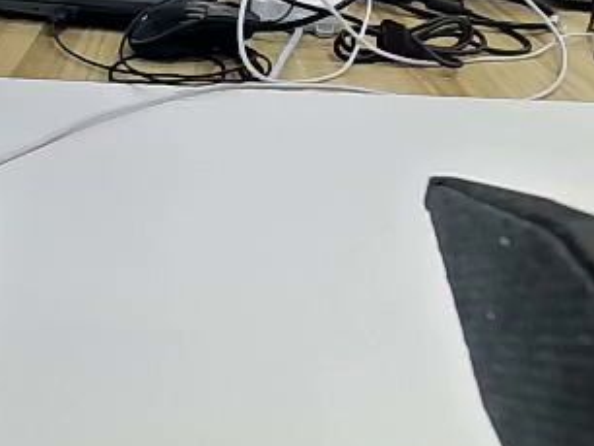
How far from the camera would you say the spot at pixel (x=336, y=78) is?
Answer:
Estimated at 50 centimetres.
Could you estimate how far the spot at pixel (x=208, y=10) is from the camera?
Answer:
I'd say 49 centimetres.
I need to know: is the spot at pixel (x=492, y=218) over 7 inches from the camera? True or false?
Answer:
False
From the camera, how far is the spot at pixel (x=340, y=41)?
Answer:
About 54 centimetres.
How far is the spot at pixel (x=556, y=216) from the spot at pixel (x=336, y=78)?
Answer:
Best guess: 44 centimetres.
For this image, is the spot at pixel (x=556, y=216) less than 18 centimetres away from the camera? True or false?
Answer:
True
